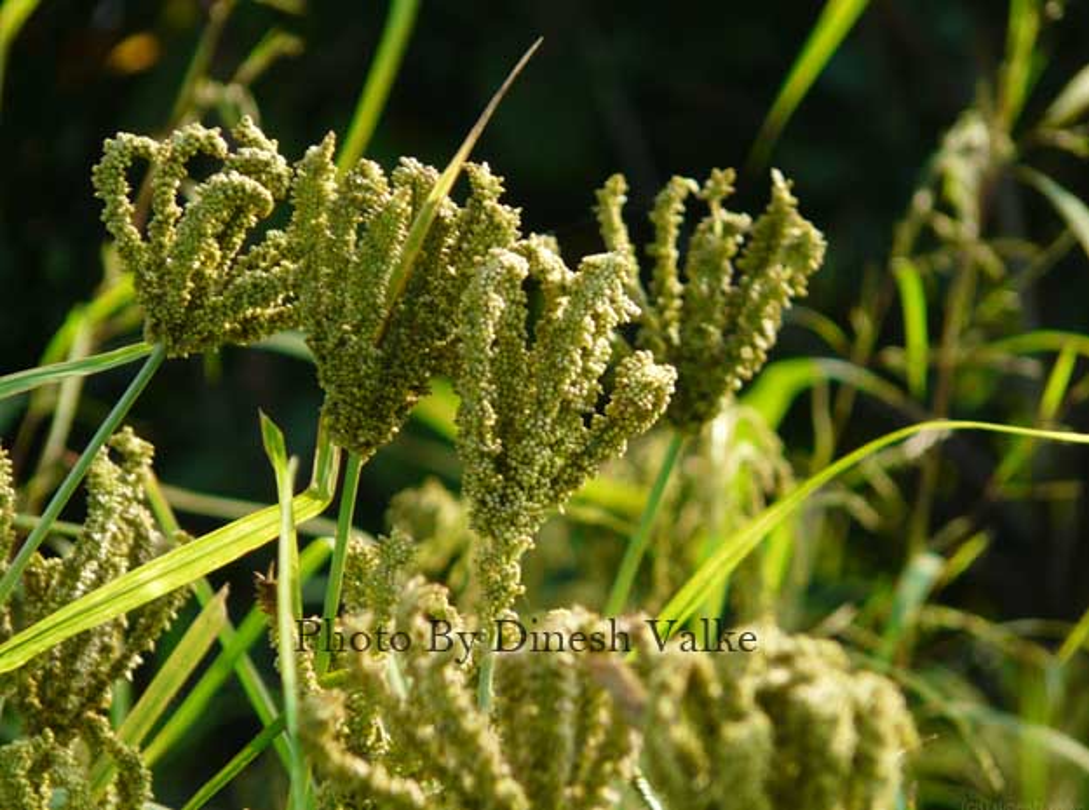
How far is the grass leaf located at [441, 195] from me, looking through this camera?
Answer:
roughly 660 millimeters
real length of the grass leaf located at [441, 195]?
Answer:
roughly 95 millimeters
